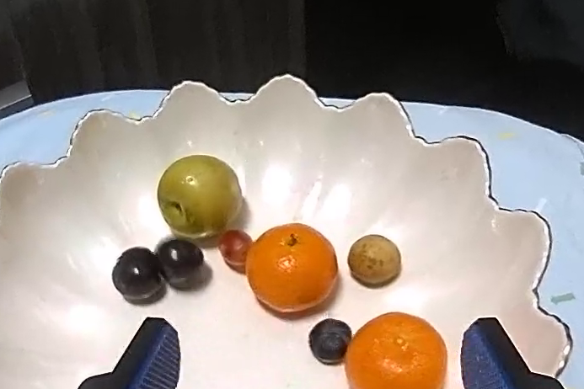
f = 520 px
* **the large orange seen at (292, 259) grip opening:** 4.5 cm
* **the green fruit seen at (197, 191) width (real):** 4.7 cm
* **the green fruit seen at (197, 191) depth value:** 27.4 cm
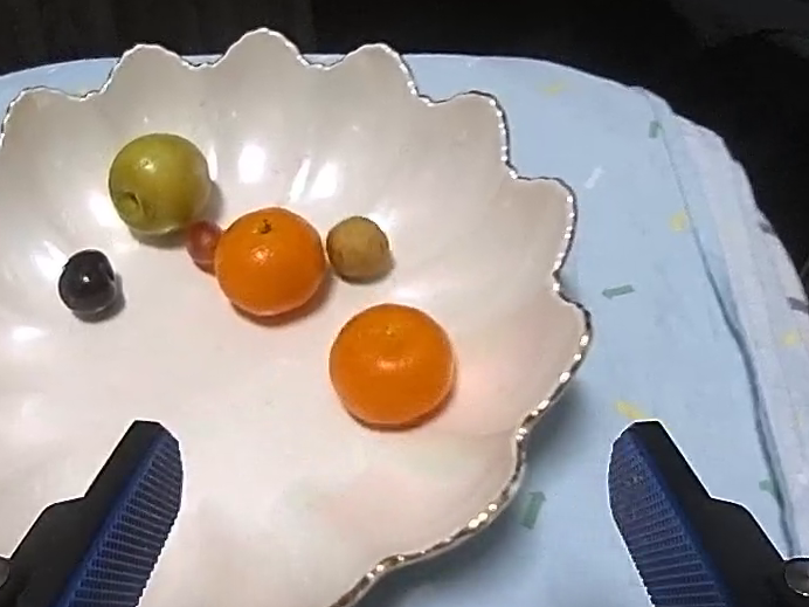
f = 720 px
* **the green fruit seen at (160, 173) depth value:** 30.6 cm
